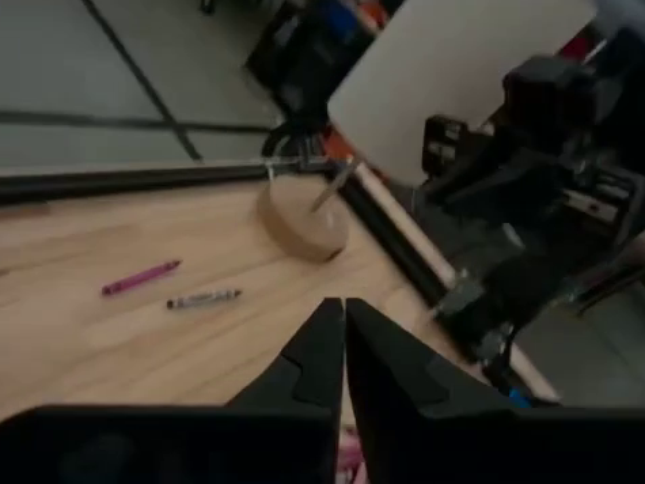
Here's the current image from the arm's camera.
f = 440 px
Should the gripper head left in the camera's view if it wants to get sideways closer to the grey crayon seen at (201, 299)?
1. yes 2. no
1. yes
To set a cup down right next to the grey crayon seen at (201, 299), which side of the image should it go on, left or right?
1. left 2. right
1. left
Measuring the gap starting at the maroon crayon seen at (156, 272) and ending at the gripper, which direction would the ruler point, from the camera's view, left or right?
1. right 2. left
1. right
